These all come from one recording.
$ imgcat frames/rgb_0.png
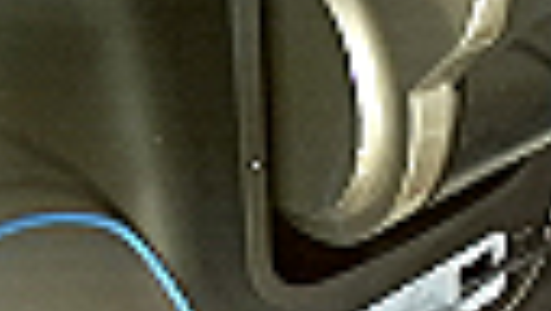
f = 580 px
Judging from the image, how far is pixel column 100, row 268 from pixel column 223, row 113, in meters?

0.079 m.

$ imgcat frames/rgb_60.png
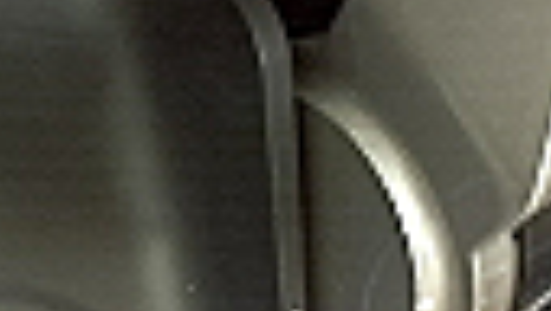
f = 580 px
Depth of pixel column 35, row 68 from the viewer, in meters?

0.167 m.

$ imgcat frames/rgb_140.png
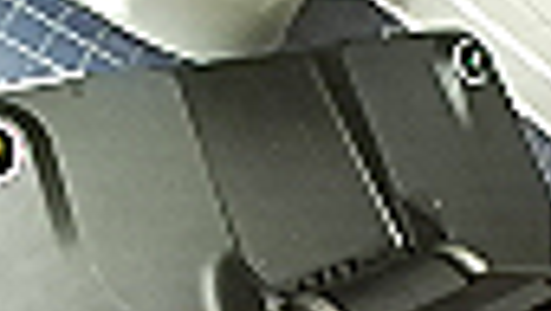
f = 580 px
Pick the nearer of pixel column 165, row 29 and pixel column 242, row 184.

Pixel column 242, row 184.

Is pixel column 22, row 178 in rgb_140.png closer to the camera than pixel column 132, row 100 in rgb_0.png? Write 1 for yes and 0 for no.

0

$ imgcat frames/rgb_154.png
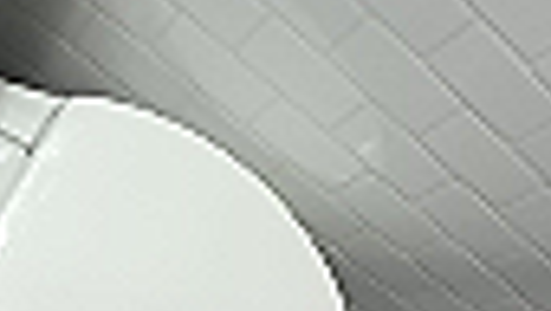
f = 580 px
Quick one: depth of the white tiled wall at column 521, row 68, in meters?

0.593 m.

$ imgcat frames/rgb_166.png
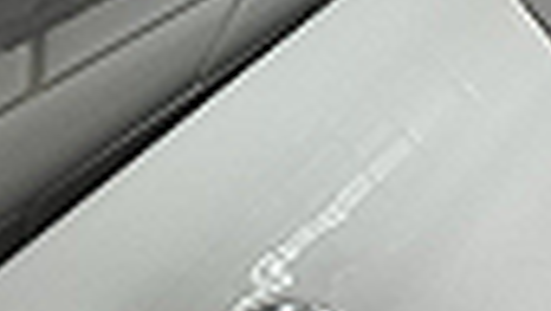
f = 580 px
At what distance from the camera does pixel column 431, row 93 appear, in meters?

0.247 m.

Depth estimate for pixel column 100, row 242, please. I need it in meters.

0.180 m.

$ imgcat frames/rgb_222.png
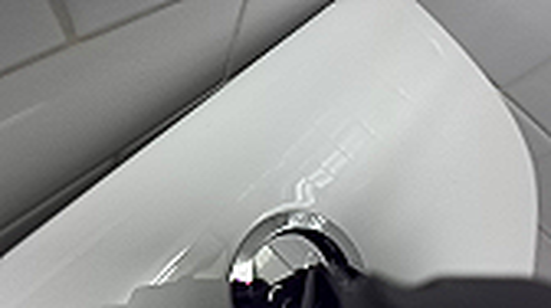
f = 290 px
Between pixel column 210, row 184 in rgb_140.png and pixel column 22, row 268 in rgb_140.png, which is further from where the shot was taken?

Pixel column 210, row 184 in rgb_140.png.

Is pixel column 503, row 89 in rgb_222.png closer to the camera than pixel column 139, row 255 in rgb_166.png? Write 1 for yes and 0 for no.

0

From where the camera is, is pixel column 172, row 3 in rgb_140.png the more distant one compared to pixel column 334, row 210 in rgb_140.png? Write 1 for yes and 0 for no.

1

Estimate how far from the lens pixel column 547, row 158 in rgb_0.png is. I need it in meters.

0.401 m.

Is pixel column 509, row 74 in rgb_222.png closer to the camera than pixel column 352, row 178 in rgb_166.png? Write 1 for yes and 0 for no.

0

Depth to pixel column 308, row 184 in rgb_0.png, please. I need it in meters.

0.206 m.

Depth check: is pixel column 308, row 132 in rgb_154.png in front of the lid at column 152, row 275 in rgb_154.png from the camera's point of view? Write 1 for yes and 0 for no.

0

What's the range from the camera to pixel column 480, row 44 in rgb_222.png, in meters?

0.256 m.

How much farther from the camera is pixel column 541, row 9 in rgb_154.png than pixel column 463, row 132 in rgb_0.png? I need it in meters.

0.369 m.

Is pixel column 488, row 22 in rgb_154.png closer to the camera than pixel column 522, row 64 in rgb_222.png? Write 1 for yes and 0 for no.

0

